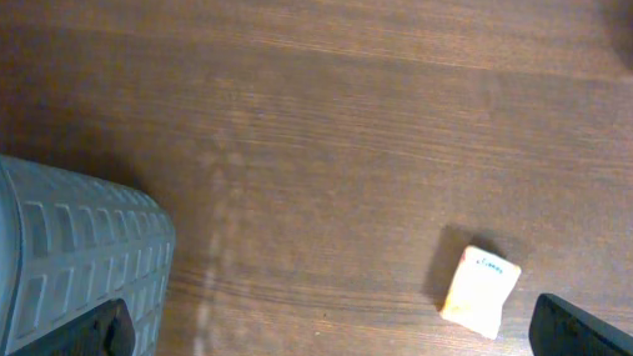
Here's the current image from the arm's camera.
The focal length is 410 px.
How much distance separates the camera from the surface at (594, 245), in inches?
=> ~15.9 inches
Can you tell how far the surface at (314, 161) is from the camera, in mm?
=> ~432 millimeters
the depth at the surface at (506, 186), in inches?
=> ~16.3 inches
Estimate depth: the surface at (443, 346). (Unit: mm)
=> ~409 millimeters
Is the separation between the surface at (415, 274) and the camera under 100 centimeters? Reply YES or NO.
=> YES
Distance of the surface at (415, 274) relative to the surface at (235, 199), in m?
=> ~0.204 meters
